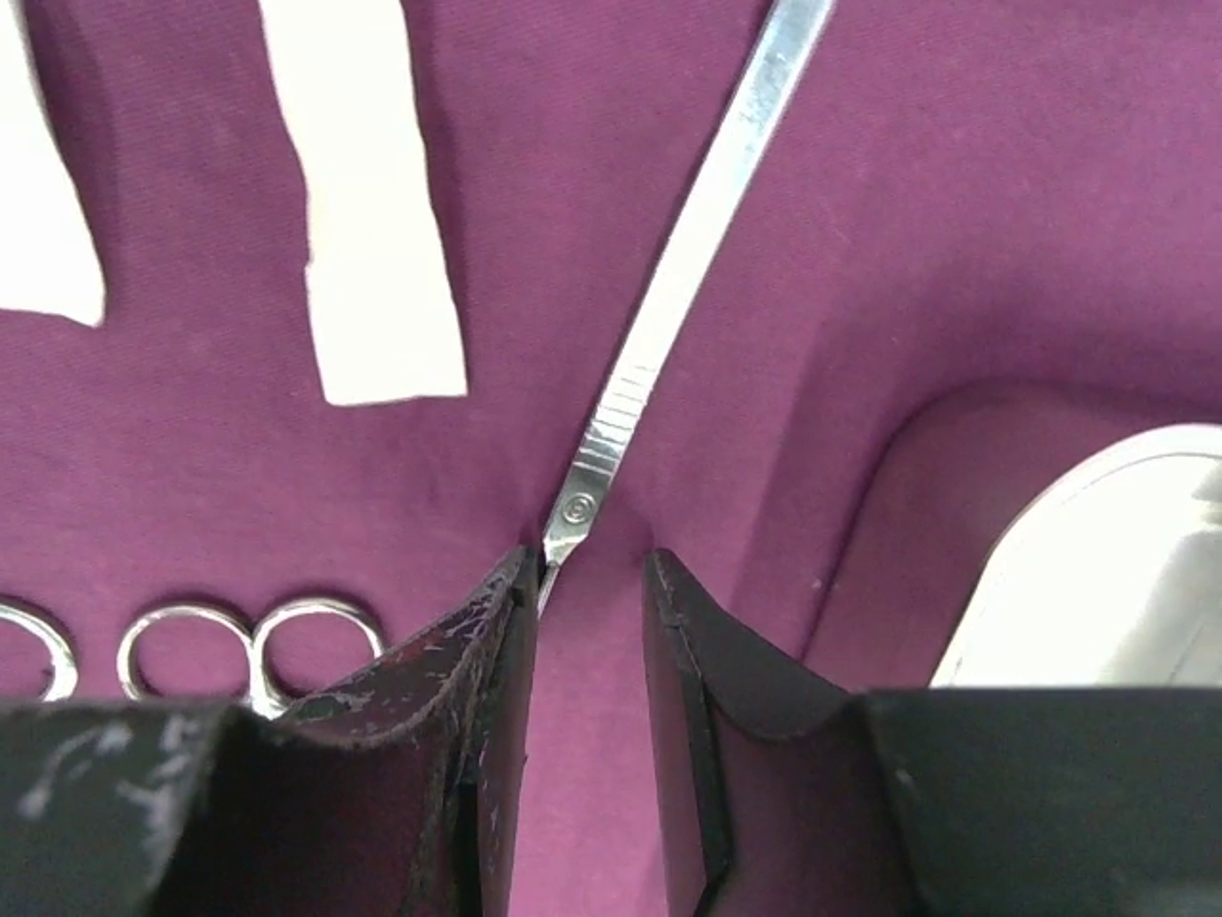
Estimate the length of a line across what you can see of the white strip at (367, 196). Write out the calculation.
Real size ~ 1.7 cm
Edges: (309, 206), (426, 187)
Apparent size = sqrt((426 - 309)**2 + (206 - 187)**2) = 119 px
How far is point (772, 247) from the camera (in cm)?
12.9
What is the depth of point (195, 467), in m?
0.126
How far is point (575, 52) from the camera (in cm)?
11.0
